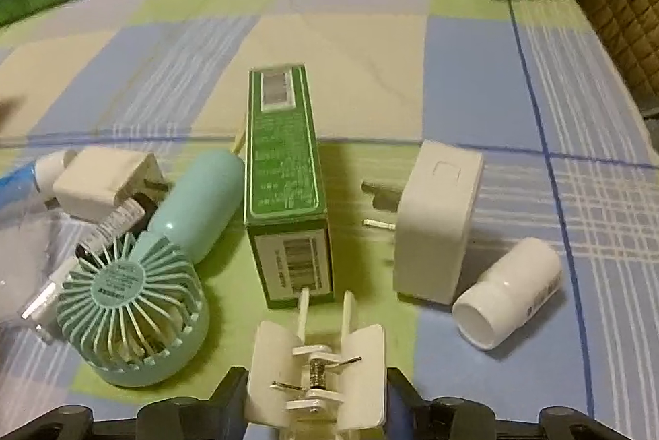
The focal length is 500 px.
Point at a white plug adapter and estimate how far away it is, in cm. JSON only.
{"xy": [437, 198], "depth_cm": 17.8}
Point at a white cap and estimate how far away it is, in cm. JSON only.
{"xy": [52, 164], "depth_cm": 27.1}
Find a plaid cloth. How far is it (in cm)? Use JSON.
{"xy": [410, 55], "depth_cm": 34.6}
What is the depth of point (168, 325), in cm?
19.3
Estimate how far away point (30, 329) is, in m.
0.22
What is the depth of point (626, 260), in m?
0.22
